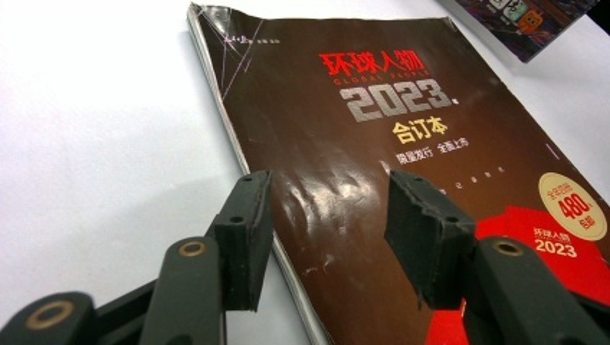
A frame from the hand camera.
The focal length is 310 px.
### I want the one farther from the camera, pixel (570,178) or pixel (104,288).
Pixel (570,178) sits farther back.

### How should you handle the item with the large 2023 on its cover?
Grip gently, avoid creasing the cover.

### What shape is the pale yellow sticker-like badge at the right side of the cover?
The pale yellow badge is round.

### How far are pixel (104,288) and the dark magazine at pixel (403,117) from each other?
Best guess: 159 millimetres.

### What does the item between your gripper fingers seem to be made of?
It seems to be made of paper with a glossy cover.

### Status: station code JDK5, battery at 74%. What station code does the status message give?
The station code is JDK5.

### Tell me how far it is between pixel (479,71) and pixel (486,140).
It comes to 70 millimetres.

